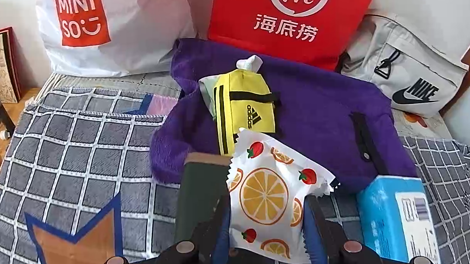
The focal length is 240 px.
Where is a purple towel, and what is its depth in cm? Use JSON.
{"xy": [317, 99], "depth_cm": 38.5}
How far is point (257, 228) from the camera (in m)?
0.114
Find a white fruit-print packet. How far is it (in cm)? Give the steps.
Location: (270, 179)
Opposite edges: (258, 253), (290, 148)
Size in the image = √((290 − 258)² + (253 − 148)²) = 110 px
Real size ≈ 5.9 cm
Distance = focal length × real size / size in the image = 240 × 5.9 / 110 = 12.9 cm
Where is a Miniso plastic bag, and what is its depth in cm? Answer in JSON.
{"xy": [114, 9], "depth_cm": 18.7}
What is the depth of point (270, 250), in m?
0.115
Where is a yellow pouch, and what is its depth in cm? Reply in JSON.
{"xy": [244, 99], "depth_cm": 26.6}
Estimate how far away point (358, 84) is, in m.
0.407
